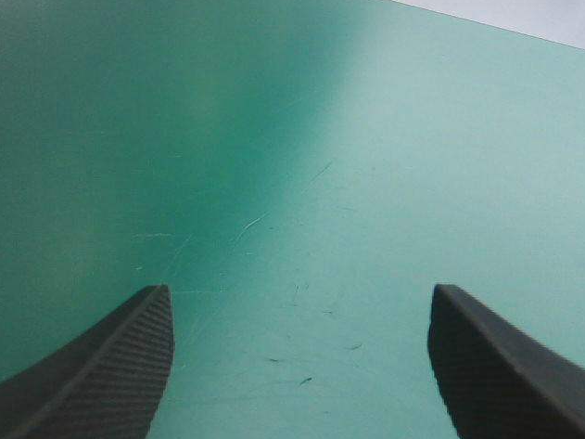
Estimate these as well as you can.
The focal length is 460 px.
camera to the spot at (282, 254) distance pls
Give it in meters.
0.287 m

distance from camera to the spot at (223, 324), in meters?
0.249 m

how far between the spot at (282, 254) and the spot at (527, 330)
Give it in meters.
0.150 m

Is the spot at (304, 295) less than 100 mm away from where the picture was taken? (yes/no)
no

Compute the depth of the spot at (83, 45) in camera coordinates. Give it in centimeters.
43.3 cm

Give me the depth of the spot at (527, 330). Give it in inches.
10.7 in

